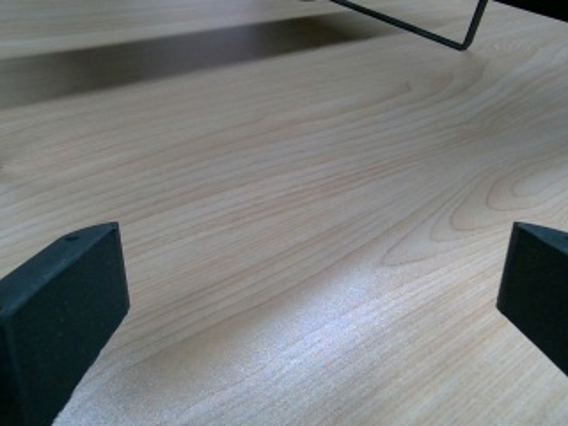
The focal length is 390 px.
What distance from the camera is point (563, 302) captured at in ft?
0.251

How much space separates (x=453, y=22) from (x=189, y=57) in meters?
0.430

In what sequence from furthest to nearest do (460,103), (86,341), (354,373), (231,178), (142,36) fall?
(142,36) > (460,103) > (231,178) > (354,373) > (86,341)

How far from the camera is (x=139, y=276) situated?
0.608 ft

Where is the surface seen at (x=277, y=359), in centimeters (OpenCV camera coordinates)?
(-0.3, 6.1, 16.1)

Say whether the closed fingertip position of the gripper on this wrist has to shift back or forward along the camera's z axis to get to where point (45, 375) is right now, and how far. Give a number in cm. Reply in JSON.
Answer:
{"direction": "back", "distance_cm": 4.9}

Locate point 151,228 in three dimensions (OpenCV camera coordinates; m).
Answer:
(-0.073, 0.008, 0.210)

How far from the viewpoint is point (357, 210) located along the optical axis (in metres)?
0.239

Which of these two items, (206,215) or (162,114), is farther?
(162,114)

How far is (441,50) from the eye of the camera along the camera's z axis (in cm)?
48.6

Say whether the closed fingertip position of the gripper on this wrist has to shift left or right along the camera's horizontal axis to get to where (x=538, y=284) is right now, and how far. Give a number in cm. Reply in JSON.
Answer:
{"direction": "right", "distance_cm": 4.8}

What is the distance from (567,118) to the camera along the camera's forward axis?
37.1cm

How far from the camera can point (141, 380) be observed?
14.8 cm

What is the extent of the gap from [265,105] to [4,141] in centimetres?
19.6

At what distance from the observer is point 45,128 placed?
27.3 centimetres

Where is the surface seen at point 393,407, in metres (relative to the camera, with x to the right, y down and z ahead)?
(0.043, 0.076, 0.151)

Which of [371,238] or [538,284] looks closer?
[538,284]

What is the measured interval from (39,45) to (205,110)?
0.711ft

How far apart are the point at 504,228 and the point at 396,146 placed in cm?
9.9

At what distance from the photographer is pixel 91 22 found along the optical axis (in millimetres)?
450

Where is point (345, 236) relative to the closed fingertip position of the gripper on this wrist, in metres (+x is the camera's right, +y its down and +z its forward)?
(0.028, 0.006, 0.106)

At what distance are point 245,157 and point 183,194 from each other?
0.057 m

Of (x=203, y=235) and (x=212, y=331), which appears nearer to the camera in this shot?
(x=212, y=331)

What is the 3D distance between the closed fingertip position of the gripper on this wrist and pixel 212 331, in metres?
0.080

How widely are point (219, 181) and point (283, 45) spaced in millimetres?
272

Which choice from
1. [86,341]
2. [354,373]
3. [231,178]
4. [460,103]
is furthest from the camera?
[460,103]

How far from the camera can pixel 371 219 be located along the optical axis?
0.234 meters
